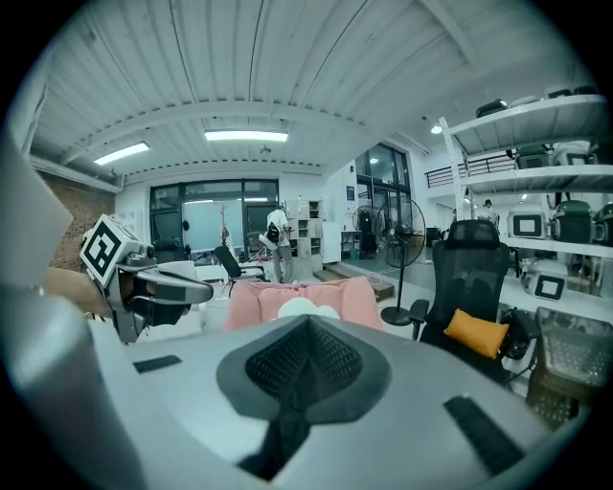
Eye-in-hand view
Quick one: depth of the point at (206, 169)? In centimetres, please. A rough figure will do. 288 centimetres.
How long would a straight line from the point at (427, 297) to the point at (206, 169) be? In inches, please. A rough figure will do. 196 inches.
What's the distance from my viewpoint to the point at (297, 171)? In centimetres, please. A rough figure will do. 362 centimetres.
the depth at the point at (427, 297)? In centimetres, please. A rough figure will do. 153 centimetres.
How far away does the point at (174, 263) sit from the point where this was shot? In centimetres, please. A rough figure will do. 109 centimetres.
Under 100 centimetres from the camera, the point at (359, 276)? No.
